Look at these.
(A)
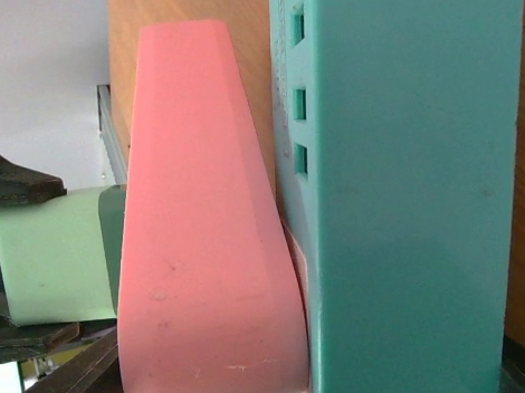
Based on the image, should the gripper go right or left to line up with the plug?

Left

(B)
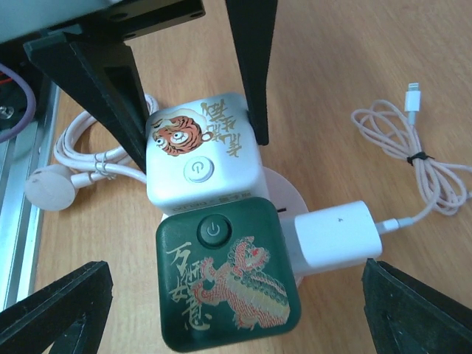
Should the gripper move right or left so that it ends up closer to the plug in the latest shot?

Right

